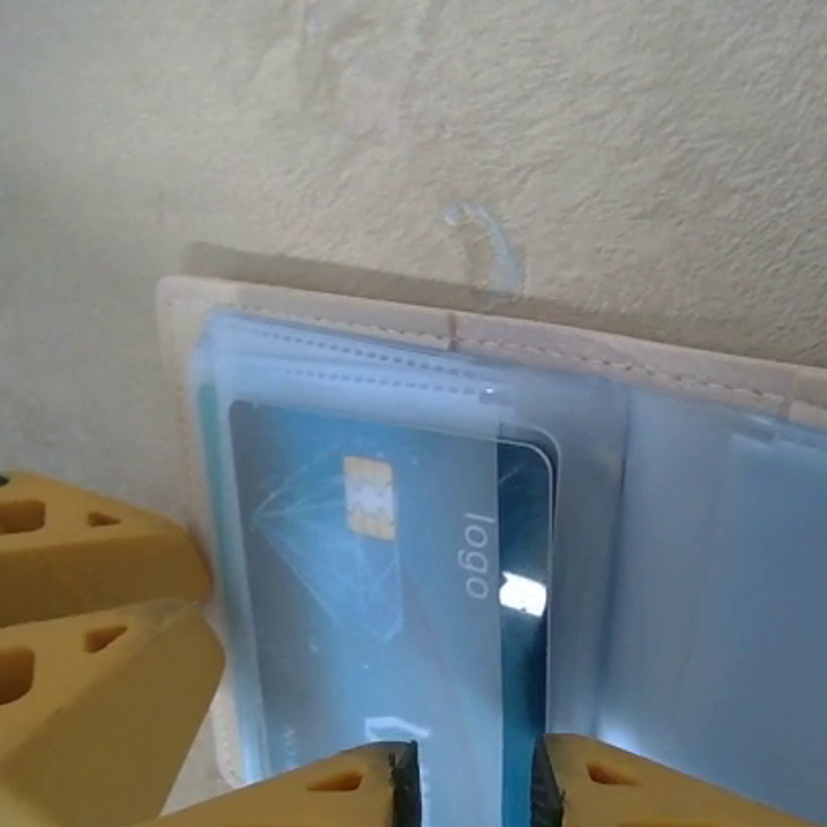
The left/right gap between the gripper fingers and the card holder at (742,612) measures 1.2 inches to the right.
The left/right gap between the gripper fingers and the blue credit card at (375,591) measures 0.6 inches to the left.
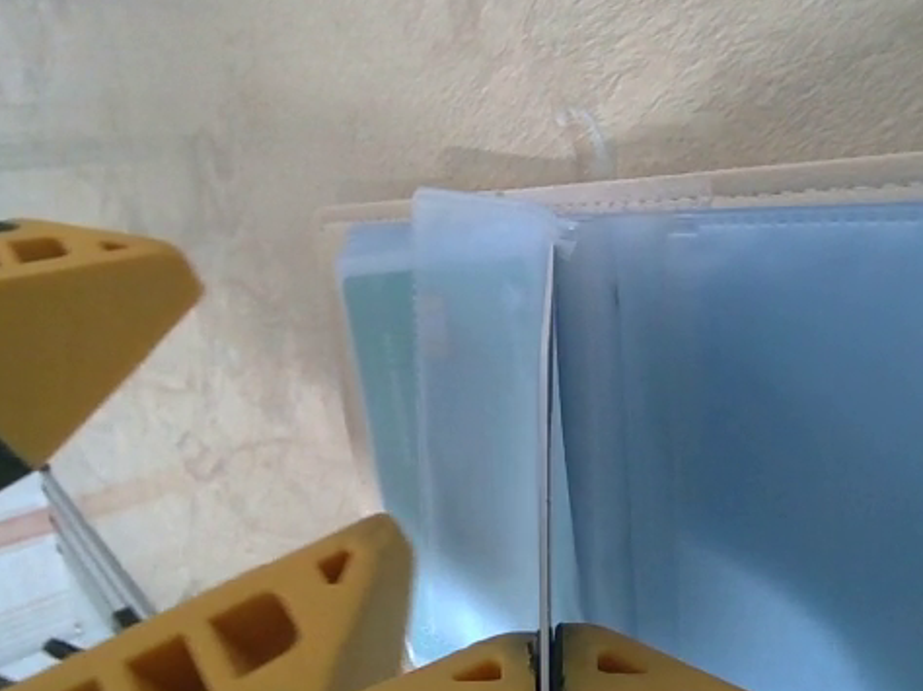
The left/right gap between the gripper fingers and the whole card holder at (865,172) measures 1.4 inches to the right.
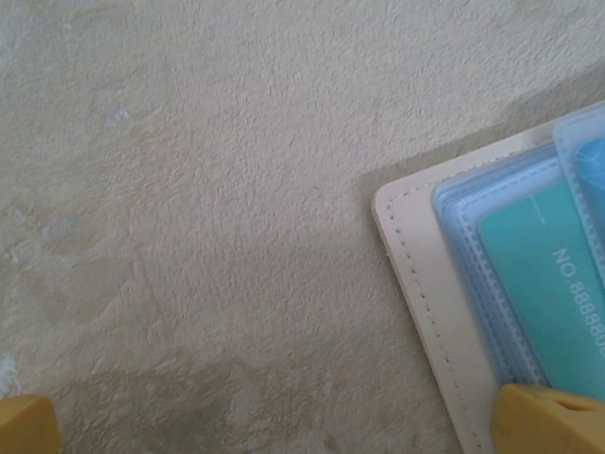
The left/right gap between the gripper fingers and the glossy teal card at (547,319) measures 2.2 inches to the right.
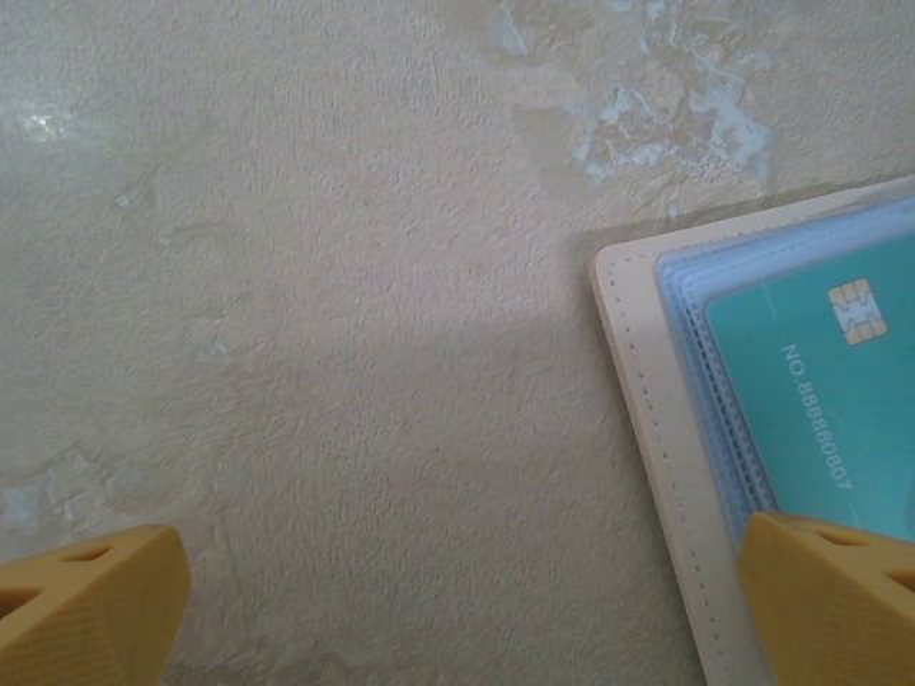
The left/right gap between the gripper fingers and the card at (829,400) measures 2.7 inches to the right.
